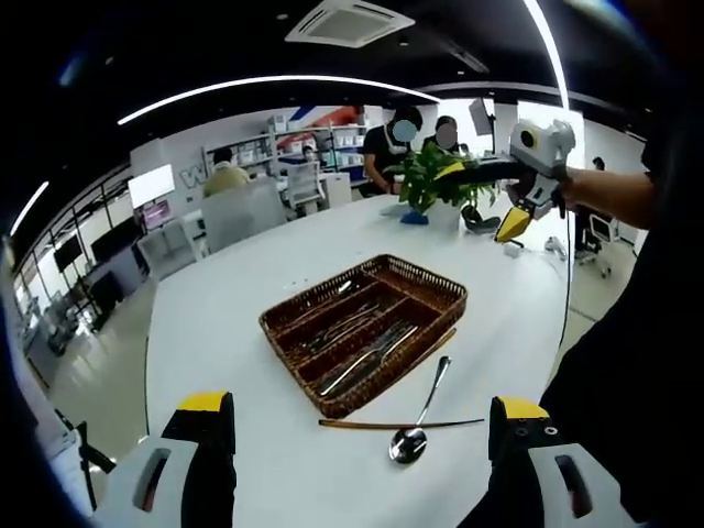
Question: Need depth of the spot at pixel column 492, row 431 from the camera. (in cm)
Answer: 7.9 cm

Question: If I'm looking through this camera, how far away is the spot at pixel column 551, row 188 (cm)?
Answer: 19.4 cm

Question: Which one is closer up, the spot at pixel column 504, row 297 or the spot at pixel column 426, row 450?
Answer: the spot at pixel column 426, row 450

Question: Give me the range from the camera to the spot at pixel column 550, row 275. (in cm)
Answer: 53.2 cm

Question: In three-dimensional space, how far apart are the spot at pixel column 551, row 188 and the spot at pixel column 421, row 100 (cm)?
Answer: 624.3 cm

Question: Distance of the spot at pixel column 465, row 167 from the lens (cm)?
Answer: 24.8 cm

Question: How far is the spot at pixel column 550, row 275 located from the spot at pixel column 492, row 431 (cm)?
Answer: 67.7 cm

